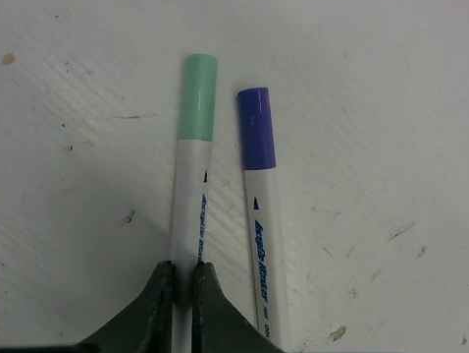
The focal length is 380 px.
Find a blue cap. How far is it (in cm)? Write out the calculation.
Pixel: (254, 111)
Edge pixels: (251, 88), (260, 169)
Size in pixels = √((260 - 251)² + (169 - 88)²) = 81 px
Real size ≈ 3.0 cm
Depth = focal length · real size / size in pixels = 380 · 3.0 / 81 = 14.1 cm
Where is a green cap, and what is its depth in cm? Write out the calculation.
Pixel: (200, 66)
Edge pixels: (195, 139), (201, 54)
Size in pixels = √((201 - 195)² + (139 - 54)²) = 85 px
Real size ≈ 3.1 cm
Depth = focal length · real size / size in pixels = 380 · 3.1 / 85 = 13.9 cm
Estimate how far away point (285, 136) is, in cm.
15.4
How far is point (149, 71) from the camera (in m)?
0.141
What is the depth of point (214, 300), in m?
0.105
